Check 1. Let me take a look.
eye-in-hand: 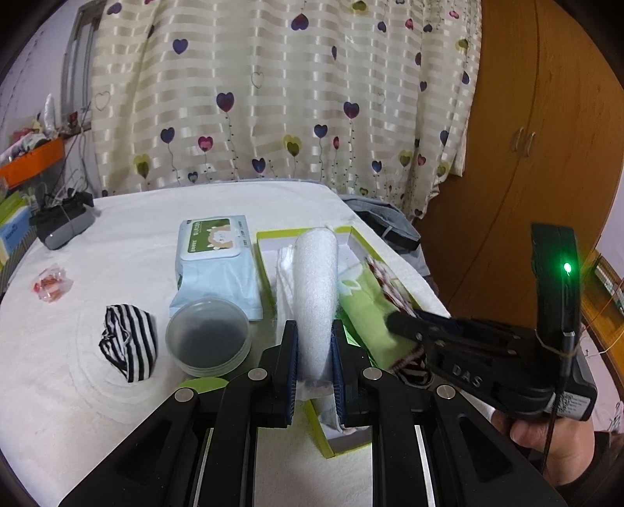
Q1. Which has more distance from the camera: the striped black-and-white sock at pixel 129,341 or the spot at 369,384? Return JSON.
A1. {"value": "striped black-and-white sock at pixel 129,341"}

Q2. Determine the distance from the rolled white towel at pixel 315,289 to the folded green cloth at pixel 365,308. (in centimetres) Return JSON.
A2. {"value_cm": 10.7}

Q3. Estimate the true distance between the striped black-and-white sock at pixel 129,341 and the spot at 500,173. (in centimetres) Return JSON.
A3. {"value_cm": 107.8}

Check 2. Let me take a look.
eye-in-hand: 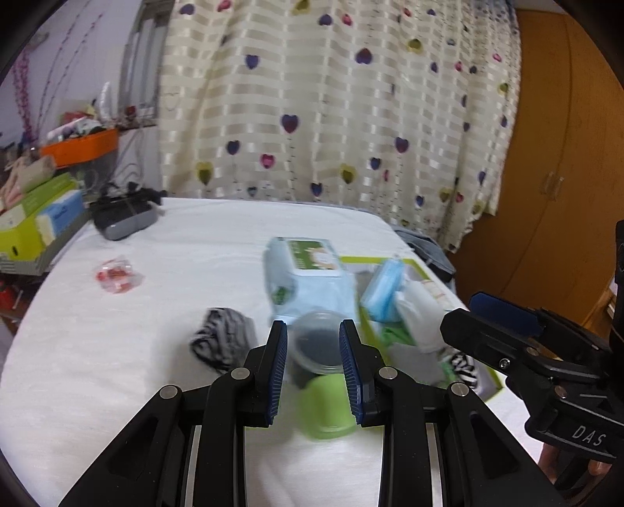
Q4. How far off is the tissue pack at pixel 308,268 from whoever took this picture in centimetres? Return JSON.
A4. {"value_cm": 27.5}

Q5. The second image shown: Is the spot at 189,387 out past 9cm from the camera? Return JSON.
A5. {"value": true}

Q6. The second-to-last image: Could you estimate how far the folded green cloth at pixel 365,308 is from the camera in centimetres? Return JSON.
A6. {"value_cm": 21.3}

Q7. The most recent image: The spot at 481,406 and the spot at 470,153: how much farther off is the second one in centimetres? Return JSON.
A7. {"value_cm": 70.2}

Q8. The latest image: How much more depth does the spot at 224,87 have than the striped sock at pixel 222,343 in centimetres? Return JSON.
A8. {"value_cm": 27.3}

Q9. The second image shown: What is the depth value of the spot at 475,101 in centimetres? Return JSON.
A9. {"value_cm": 63.2}

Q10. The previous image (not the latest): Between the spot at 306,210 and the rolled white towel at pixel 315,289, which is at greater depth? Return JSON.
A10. {"value": "spot at 306,210"}

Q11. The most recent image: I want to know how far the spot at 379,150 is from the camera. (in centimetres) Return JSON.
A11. {"value_cm": 72.5}

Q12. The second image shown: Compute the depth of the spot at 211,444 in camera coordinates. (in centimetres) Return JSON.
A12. {"value_cm": 4.6}

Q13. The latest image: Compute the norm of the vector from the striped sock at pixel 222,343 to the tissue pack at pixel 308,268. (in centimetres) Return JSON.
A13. {"value_cm": 12.6}

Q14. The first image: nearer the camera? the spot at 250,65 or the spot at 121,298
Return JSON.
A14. {"value": "spot at 121,298"}

